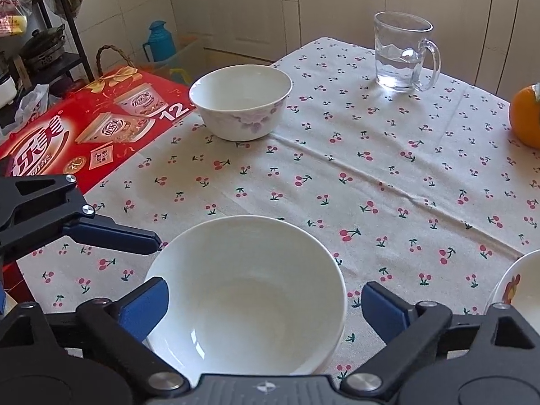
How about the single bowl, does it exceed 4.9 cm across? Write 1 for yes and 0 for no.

1

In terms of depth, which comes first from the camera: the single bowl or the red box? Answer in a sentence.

Checking the single bowl against the red box, the one with less depth is the single bowl.

